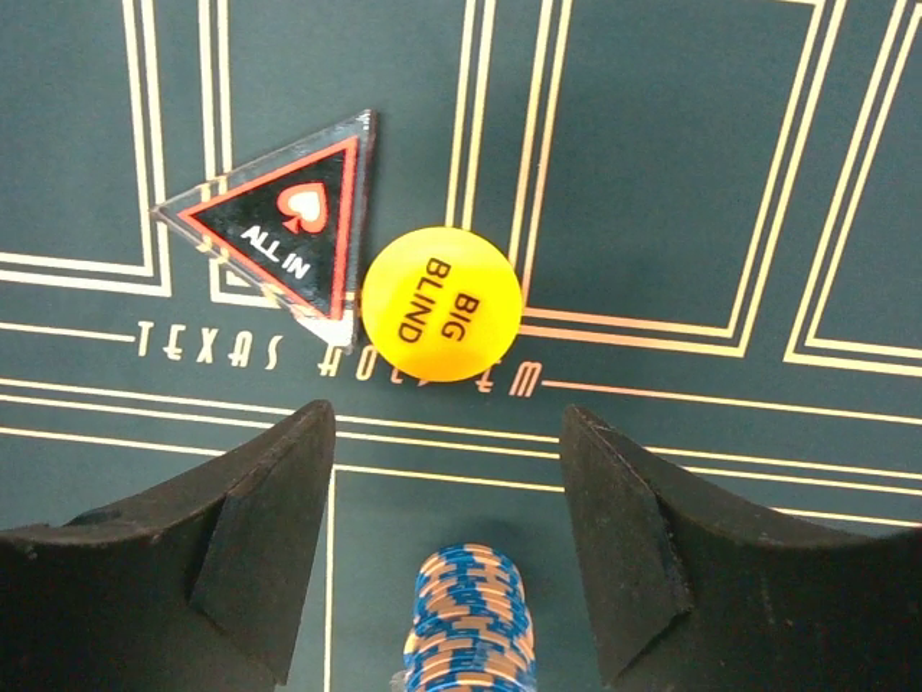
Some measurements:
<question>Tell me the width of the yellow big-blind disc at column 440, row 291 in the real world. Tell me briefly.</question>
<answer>Around 0.049 m, I'd say.</answer>
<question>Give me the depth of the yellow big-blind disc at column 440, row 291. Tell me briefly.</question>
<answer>It's roughly 0.171 m from the lens.</answer>
